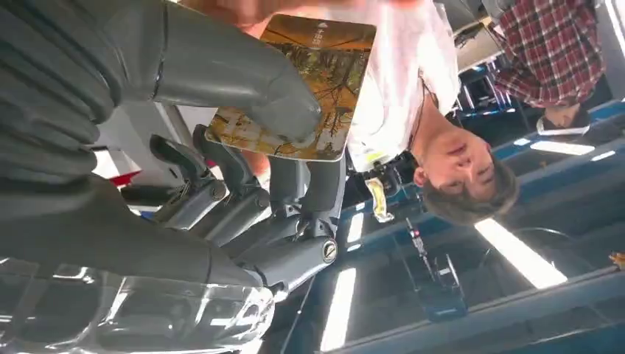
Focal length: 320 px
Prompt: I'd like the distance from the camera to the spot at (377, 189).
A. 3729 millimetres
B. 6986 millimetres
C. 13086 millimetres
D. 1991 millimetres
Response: D.

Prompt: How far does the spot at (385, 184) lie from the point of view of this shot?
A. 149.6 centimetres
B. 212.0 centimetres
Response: B.

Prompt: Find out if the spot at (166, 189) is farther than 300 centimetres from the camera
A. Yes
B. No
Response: B.

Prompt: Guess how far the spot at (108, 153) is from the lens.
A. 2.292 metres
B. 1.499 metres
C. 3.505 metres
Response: C.

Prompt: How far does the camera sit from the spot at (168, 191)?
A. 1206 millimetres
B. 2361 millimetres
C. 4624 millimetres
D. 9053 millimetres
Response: A.

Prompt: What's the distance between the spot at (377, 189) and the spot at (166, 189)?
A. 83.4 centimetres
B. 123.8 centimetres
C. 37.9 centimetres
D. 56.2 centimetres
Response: B.

